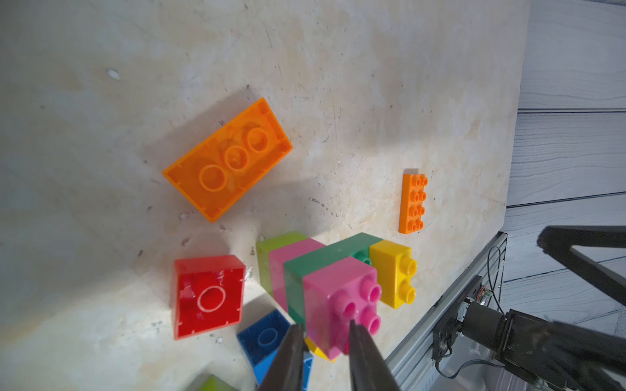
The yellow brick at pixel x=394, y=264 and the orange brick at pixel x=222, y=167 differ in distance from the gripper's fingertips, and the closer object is the yellow brick.
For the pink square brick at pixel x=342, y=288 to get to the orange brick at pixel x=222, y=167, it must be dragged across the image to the left.
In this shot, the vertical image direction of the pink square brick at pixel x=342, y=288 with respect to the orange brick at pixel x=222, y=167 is down.
